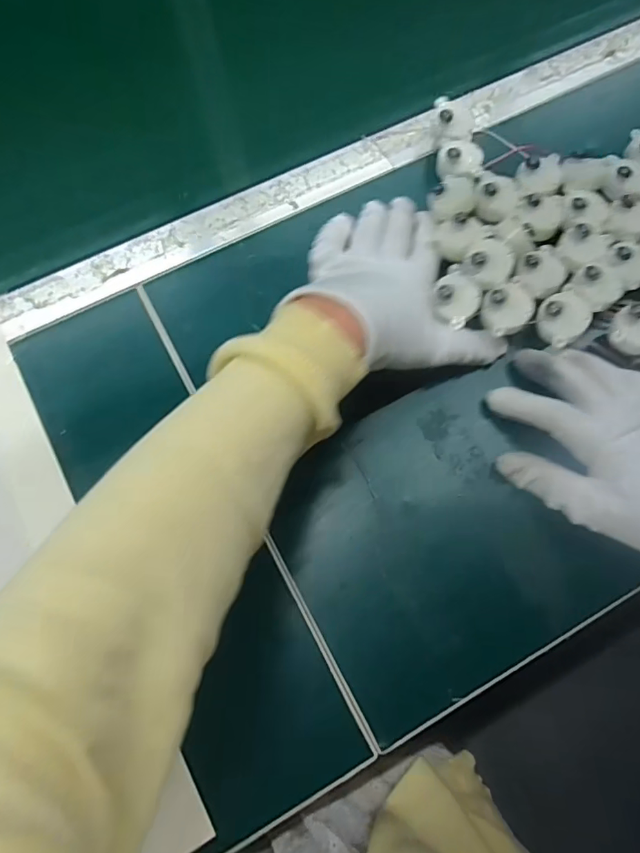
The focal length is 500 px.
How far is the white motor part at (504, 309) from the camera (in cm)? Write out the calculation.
Edge pixels: (508, 282), (508, 337)
True size ≈ 3.6 cm
Size in the image = 337 − 282 = 55 px
Distance = focal length × true size ÷ size in the image = 500 × 3.6 ÷ 55 = 32.7 cm
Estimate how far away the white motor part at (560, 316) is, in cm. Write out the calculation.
Edge pixels: (540, 339), (583, 298)
True size ≈ 3.9 cm
Size in the image = √((583 − 540)² + (339 − 298)²) = 59 px
Distance = focal length × true size ÷ size in the image = 500 × 3.9 ÷ 59 = 33.1 cm
